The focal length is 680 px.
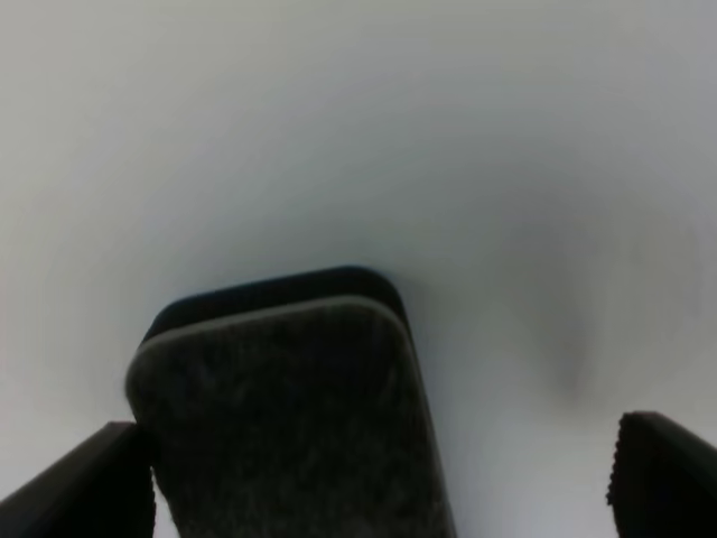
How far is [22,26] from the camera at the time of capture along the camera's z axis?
121 millimetres

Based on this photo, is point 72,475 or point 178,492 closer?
point 72,475

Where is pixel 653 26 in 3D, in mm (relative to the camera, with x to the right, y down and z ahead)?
(52, -45, 124)

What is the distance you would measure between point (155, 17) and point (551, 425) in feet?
0.384

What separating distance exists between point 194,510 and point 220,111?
0.075m

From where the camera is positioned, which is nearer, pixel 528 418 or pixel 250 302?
pixel 250 302

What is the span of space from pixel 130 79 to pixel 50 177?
0.082 feet

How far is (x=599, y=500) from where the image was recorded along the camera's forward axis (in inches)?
6.38

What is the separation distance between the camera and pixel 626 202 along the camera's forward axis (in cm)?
13.6

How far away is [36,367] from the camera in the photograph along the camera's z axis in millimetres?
146

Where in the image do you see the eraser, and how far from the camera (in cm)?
(281,416), 12.2 cm

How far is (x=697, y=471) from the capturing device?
99 mm

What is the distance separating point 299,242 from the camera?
137 millimetres

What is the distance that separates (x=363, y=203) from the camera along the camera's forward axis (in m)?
0.134

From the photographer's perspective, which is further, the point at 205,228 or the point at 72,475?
the point at 205,228

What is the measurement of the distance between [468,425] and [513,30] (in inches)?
3.30

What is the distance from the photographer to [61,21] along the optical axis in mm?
121

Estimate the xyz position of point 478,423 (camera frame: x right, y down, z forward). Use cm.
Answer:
(2.6, 3.4, 15.4)
